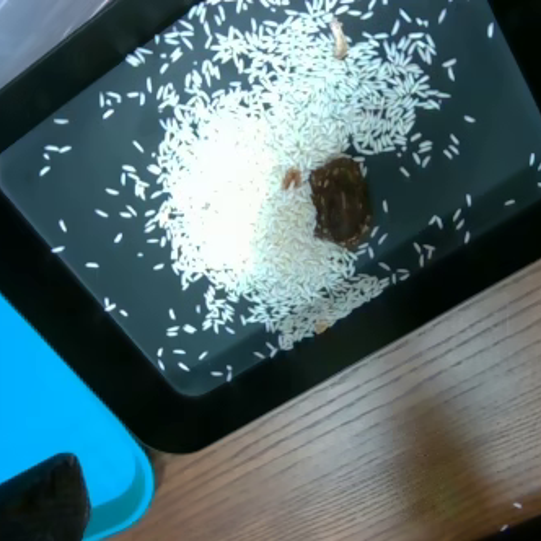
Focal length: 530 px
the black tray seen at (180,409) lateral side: Left
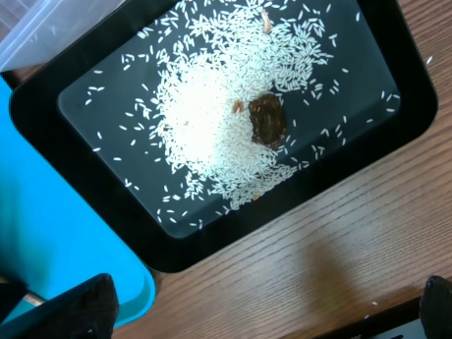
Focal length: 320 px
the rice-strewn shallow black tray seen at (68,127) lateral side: Left
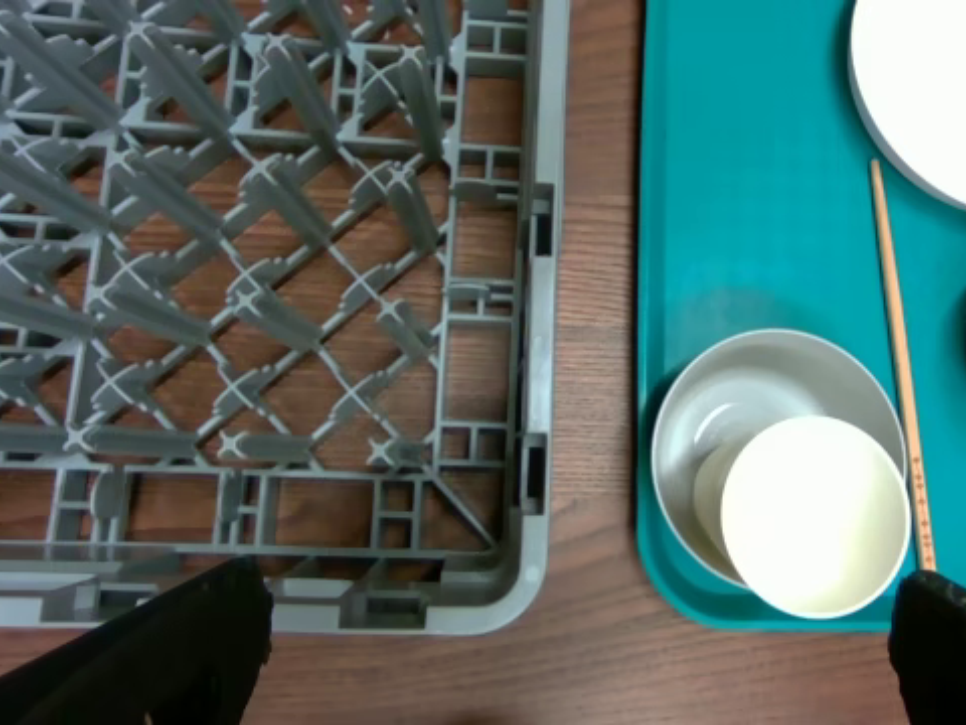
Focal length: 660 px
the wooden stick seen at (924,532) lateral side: Right
